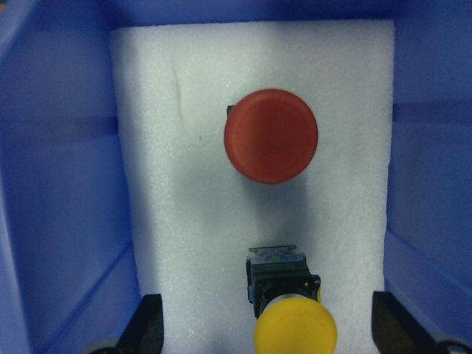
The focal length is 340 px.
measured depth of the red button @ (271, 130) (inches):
5.3
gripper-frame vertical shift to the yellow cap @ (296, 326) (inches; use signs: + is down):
+0.3
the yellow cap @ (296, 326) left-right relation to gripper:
right
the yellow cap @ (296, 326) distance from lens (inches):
5.9
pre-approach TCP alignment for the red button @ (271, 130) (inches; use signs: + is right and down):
(+0.0, -3.1)
